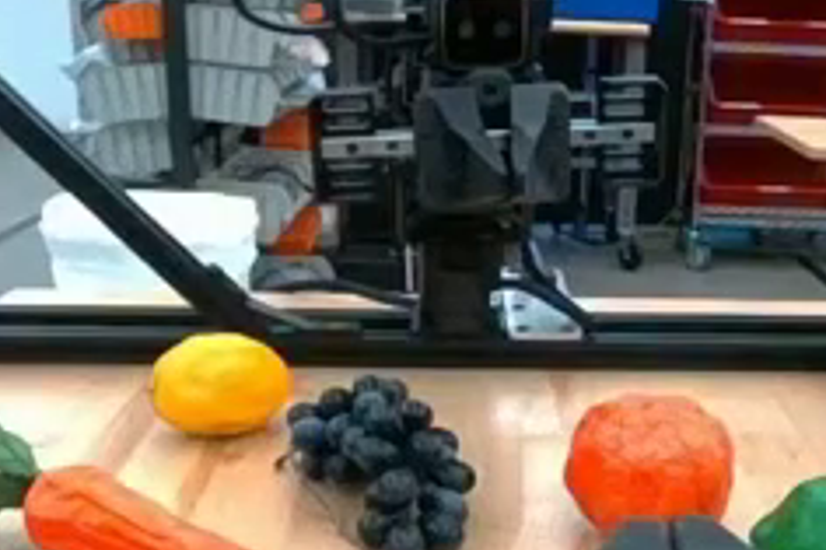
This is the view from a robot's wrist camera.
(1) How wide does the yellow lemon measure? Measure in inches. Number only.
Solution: 2.9
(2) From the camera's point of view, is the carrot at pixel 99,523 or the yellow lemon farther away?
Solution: yellow lemon
